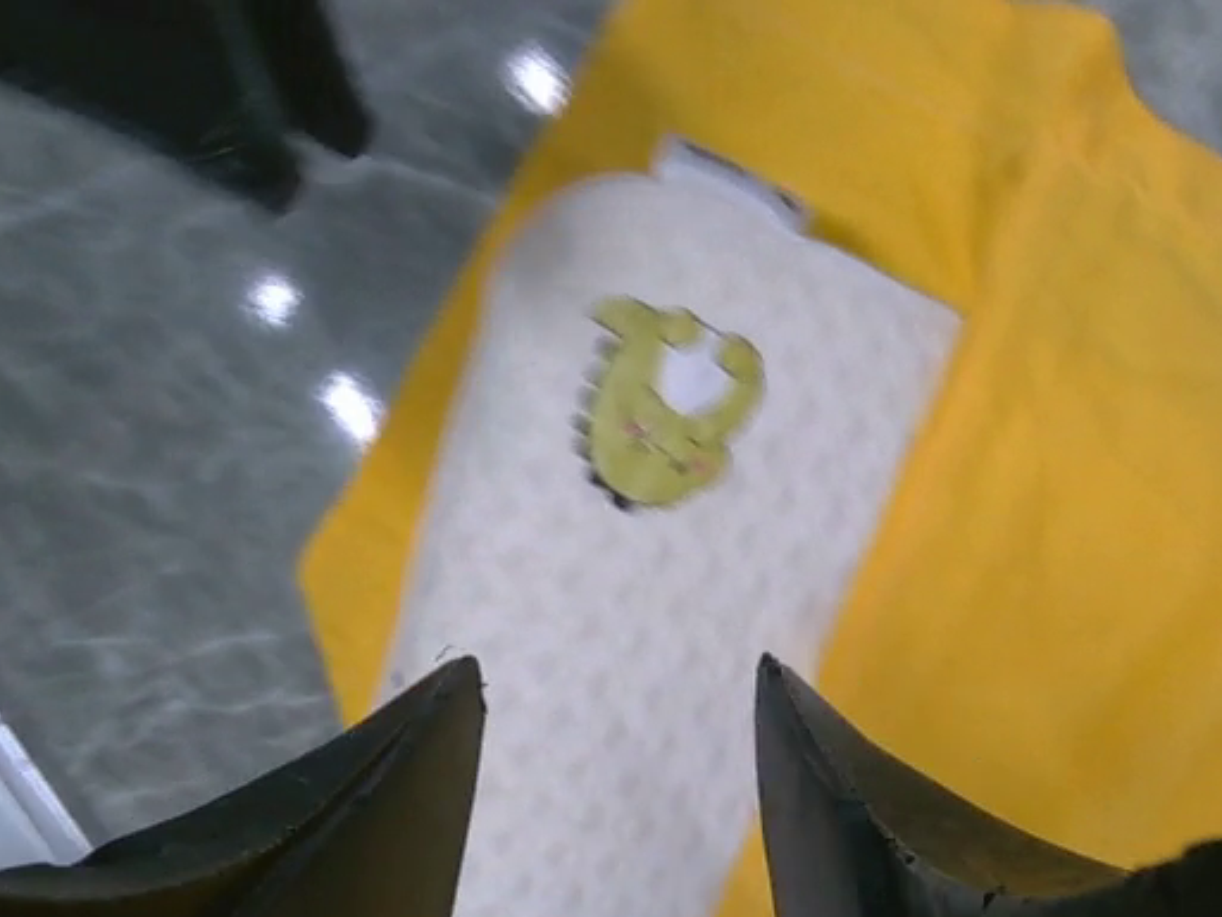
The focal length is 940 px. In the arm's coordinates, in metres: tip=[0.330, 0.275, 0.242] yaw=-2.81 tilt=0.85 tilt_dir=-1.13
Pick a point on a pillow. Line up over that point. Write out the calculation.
Pillow: at (653, 620)
Where the gripper would land: (691, 616)
Offset right in the picture ≈ -0.011 m
Offset up in the picture ≈ -0.001 m
Picture right, in the arm's axes = (cos(yaw), sin(yaw)) = (cos(-2.81), sin(-2.81)) = (-0.946, -0.326)
Picture up, in the arm's axes = (-sin(yaw), cos(yaw)) = (0.326, -0.946)
Move = offset right · picture right + offset up · picture up = -0.011 · (-0.946, -0.326) + (-0.001) · (0.326, -0.946) = (0.010, 0.005) m
Goal = tip + move = (0.330, 0.275) + (0.010, 0.005) = (0.340, 0.280) m
Distance to move = √(0.010² + 0.005²) = 0.011 m
Lined up already (within 0.02 m)? 0.011 < 0.02, so yes
